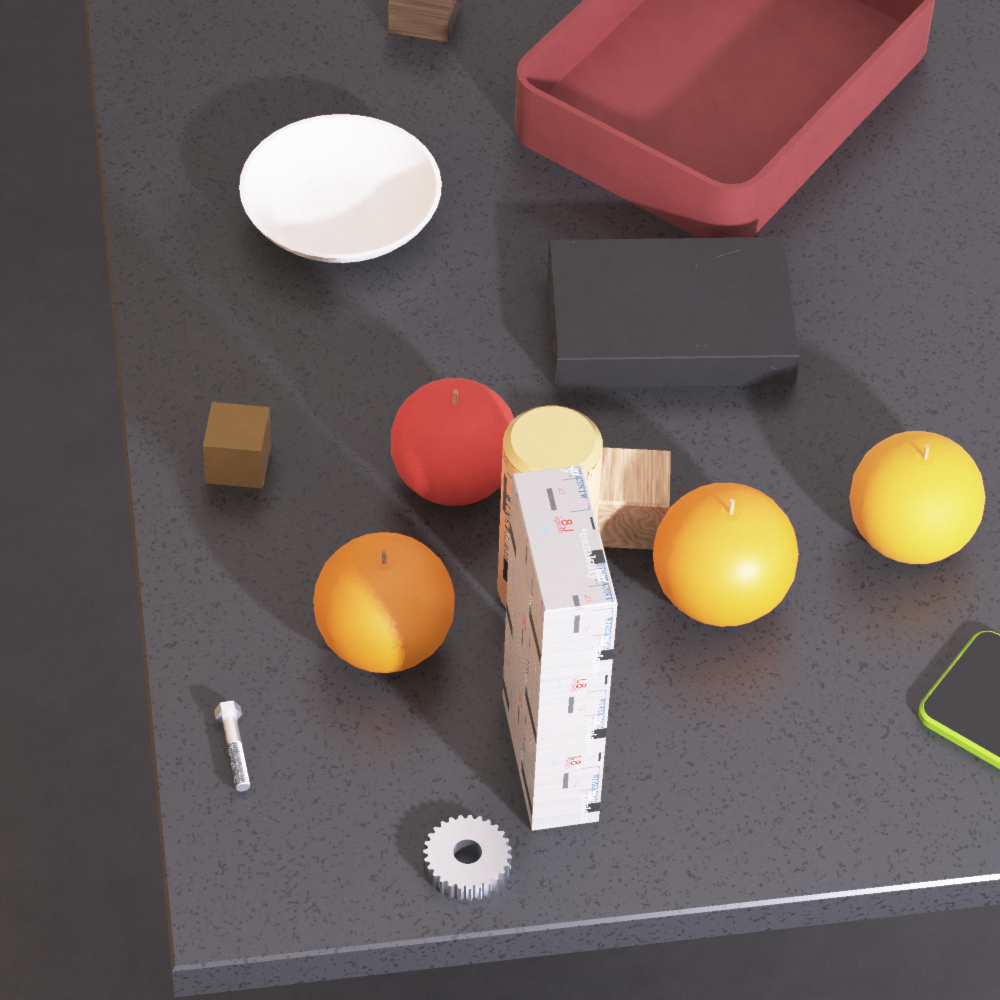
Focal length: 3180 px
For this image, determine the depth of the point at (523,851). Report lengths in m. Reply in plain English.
I'd estimate 1.68 m.
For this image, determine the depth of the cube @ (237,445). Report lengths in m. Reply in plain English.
I'd estimate 1.81 m.
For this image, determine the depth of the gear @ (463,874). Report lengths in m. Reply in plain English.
I'd estimate 1.66 m.
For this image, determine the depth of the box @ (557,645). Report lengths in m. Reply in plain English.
I'd estimate 1.56 m.
